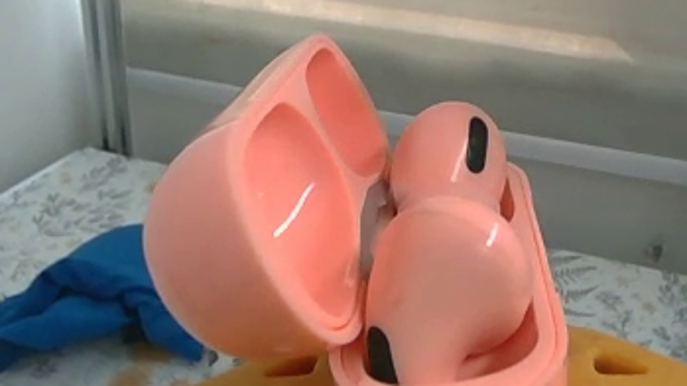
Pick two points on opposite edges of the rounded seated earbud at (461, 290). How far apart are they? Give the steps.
Real span ≈ 1.4 cm
Opposite edges: (367, 290), (532, 290)
Span in pixels = 532 - 367 = 165 px
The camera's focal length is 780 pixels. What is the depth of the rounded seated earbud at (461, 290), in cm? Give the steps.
Distance from the camera = focal length × real span / span in pixels = 780 × 1.4 / 165 = 6.6 cm
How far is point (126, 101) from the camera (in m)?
0.94
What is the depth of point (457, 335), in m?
0.07
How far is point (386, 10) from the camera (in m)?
0.86
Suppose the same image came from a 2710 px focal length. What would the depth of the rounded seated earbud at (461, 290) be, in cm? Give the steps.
Distance from the camera = focal length × real span / span in pixels = 2710 × 1.4 / 165 = 23.0 cm
